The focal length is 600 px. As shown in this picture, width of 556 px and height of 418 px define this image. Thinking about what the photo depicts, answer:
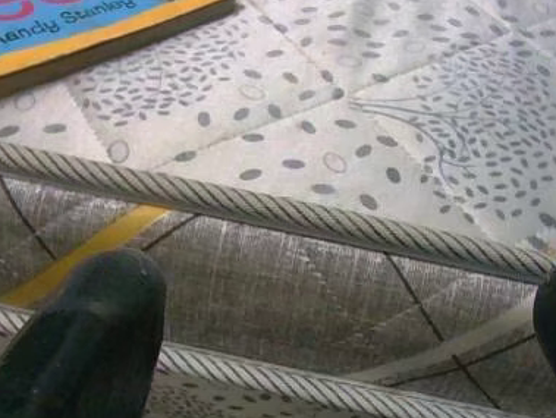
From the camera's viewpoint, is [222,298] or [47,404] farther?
[222,298]

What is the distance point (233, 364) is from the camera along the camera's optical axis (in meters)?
0.25

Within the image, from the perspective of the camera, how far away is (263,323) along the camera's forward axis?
0.771ft

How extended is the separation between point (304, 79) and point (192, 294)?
0.11 m

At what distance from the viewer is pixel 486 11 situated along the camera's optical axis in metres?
0.32

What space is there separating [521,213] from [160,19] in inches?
7.34

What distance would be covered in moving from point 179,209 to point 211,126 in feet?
0.15

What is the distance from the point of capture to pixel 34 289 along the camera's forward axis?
25.3 centimetres

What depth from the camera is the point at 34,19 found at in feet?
0.92

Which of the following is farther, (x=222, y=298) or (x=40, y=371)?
(x=222, y=298)

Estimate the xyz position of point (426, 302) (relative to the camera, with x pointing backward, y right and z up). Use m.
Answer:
(-0.217, 0.055, -0.035)

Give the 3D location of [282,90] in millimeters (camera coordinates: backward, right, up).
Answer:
(-273, 2, 53)

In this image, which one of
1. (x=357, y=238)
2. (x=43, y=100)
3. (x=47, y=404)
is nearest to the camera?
(x=47, y=404)

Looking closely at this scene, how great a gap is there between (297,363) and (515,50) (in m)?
0.19

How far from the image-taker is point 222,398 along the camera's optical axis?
0.965 feet

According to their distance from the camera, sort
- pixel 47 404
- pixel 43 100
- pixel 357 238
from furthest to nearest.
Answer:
pixel 43 100 > pixel 357 238 > pixel 47 404

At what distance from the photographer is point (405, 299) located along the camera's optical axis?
218mm

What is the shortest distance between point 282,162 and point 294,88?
0.151 ft

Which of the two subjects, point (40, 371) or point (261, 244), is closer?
point (40, 371)

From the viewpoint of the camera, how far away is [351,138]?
25.4 centimetres

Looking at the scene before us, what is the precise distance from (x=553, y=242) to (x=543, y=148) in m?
0.05

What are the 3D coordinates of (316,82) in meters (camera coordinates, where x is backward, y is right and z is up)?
(-0.276, 0.017, 0.057)

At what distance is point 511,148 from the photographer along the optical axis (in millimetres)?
251
